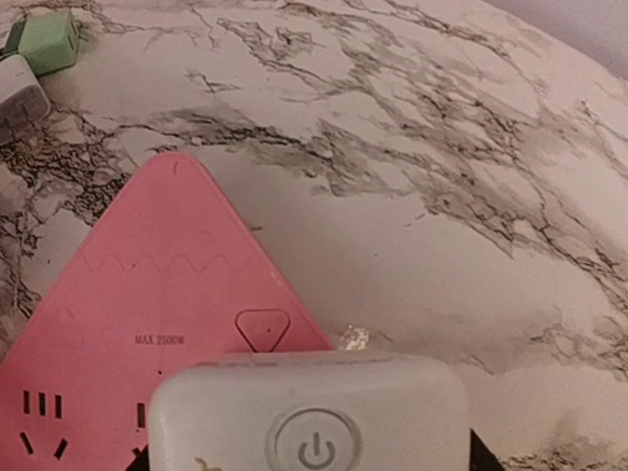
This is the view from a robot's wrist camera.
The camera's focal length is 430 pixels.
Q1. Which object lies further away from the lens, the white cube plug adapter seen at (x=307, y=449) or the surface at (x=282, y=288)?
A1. surface at (x=282, y=288)

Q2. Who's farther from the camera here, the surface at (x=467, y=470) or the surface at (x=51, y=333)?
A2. surface at (x=51, y=333)

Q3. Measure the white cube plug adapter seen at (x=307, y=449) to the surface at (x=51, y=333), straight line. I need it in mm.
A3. 99

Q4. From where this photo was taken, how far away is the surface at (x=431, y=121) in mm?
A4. 227

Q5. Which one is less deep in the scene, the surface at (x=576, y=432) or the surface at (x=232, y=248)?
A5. surface at (x=232, y=248)

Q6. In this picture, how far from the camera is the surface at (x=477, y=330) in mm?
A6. 172

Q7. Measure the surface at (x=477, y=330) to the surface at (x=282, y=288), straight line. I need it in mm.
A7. 94

